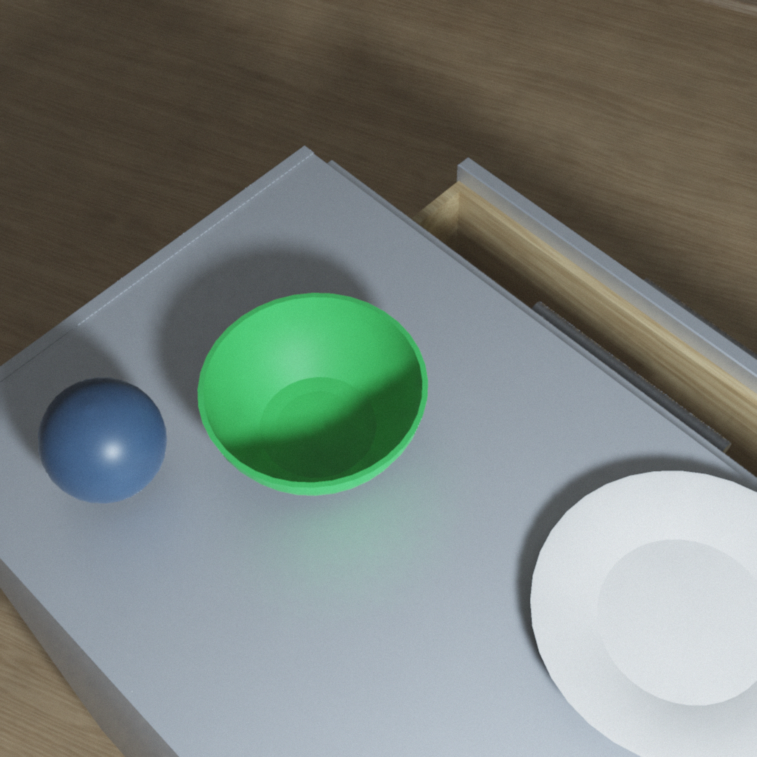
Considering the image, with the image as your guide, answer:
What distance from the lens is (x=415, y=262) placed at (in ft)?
2.487

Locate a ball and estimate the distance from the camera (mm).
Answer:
(102, 440), 621 mm

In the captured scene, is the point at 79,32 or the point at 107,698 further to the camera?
the point at 79,32

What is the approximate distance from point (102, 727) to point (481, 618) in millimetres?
575

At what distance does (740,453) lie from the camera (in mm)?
904

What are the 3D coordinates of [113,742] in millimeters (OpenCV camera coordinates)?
(-244, 336, 1124)

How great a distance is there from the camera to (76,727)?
1148mm

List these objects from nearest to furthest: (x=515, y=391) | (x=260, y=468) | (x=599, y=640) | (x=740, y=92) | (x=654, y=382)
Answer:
(x=599, y=640), (x=260, y=468), (x=515, y=391), (x=654, y=382), (x=740, y=92)

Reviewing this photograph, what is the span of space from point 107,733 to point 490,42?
3.372ft

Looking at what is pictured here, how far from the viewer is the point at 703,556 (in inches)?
25.29

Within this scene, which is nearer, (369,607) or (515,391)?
(369,607)

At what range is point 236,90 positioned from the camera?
5.257 feet

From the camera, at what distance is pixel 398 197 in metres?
1.496

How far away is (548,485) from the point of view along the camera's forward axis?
67.2 centimetres

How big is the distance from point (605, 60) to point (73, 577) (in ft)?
3.926

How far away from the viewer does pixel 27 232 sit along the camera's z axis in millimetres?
1478

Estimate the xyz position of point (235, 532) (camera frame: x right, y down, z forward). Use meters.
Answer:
(-0.077, 0.083, 0.660)

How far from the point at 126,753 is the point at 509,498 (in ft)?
1.803
